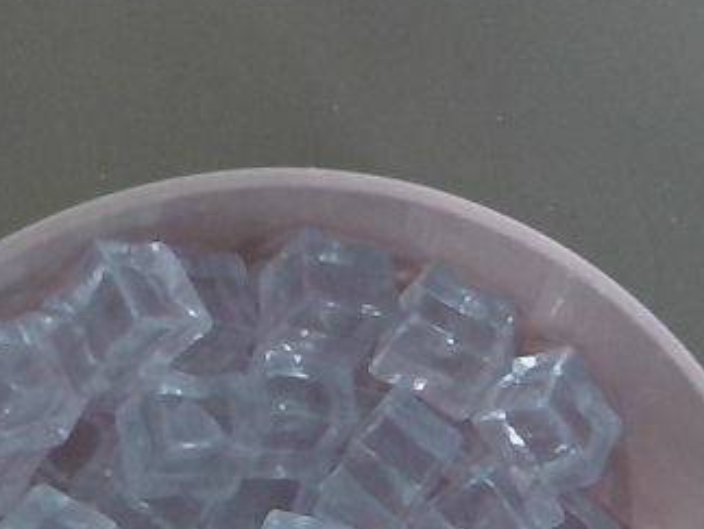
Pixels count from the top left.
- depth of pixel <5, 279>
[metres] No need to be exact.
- about 0.19 metres
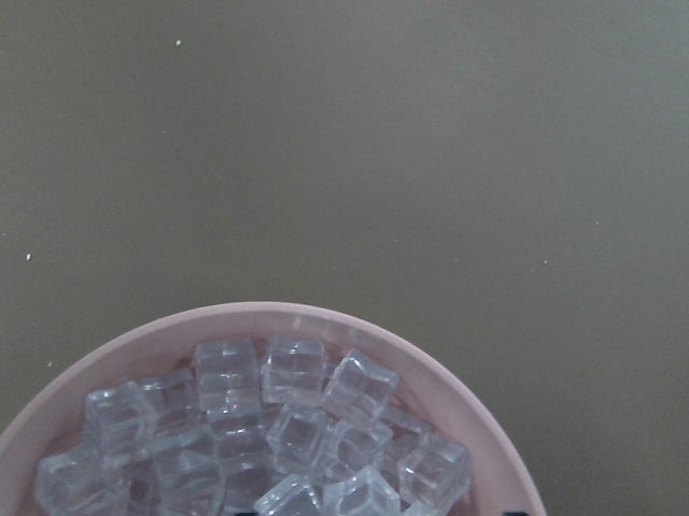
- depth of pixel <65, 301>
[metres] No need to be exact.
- about 0.27 metres
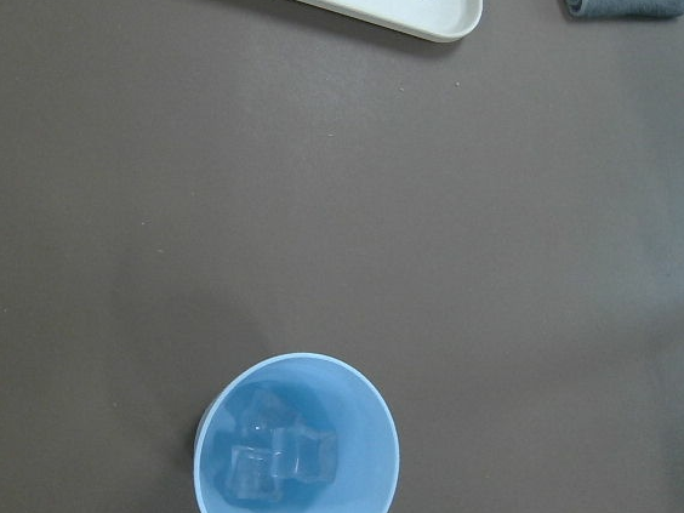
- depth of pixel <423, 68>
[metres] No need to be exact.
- about 0.36 metres
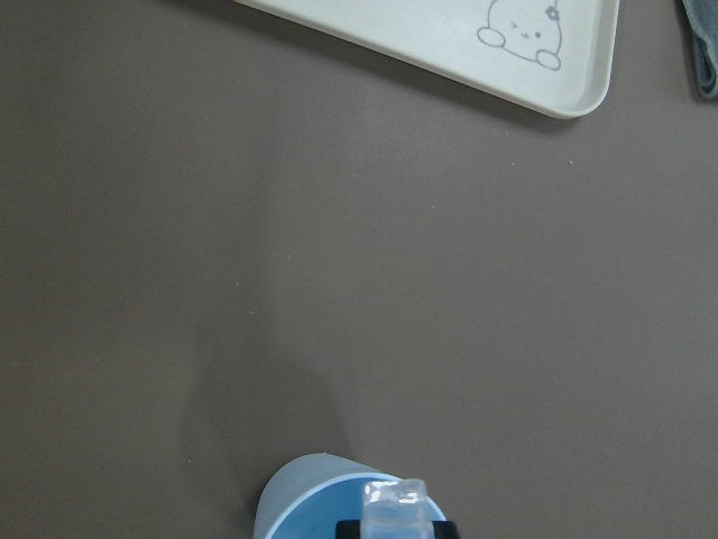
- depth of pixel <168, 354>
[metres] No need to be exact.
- about 0.25 metres
